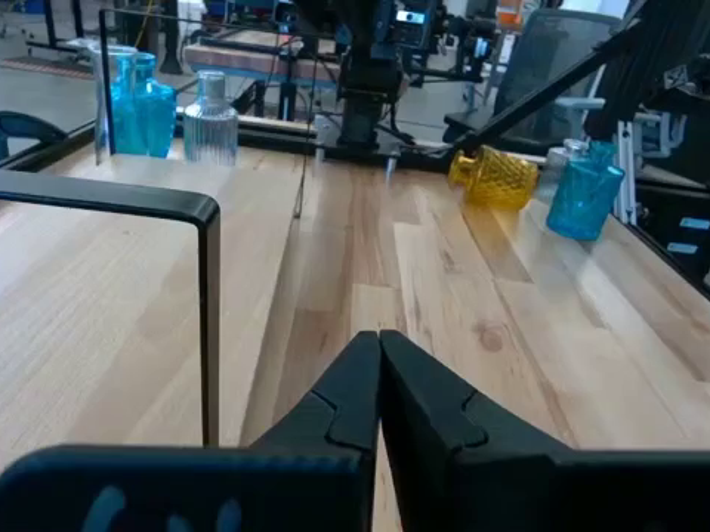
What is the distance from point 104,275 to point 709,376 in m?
0.449

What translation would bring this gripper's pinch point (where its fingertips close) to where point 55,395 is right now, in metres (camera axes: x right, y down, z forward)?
(-0.144, 0.039, 0.103)

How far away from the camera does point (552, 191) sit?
2.229ft

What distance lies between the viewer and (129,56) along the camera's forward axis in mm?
509

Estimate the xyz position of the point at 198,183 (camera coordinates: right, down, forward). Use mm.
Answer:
(-148, -78, 449)

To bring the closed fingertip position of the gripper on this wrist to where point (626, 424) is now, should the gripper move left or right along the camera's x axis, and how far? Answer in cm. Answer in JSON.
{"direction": "right", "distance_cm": 17.1}

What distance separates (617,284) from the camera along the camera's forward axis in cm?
49.2

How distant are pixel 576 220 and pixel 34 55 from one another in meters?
6.178

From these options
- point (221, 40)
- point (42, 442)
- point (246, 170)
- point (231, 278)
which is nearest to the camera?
point (42, 442)

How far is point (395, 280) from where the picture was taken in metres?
0.437

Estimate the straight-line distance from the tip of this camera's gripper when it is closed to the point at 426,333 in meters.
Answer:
0.270

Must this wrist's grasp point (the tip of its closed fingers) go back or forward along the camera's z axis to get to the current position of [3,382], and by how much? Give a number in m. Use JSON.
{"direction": "forward", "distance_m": 0.105}

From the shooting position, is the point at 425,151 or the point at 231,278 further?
the point at 425,151

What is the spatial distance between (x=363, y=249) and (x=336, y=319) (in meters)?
0.127

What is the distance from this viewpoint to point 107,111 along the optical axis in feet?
1.631

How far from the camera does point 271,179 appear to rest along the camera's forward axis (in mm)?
479

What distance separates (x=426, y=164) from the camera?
2.386ft

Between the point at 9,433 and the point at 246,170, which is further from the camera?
the point at 246,170

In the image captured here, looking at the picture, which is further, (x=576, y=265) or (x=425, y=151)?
(x=425, y=151)

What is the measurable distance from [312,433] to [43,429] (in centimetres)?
19.2

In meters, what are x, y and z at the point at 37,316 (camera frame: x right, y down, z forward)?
(-0.176, 0.028, 0.257)

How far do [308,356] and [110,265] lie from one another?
0.146 m

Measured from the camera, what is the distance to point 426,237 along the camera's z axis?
52.7 centimetres

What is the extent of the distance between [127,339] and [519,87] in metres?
2.709

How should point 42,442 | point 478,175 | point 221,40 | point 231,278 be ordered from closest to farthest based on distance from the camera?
point 42,442 → point 231,278 → point 478,175 → point 221,40

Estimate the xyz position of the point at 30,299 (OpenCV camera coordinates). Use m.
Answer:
(-0.188, 0.019, 0.269)

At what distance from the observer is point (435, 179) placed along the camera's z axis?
2.301 ft
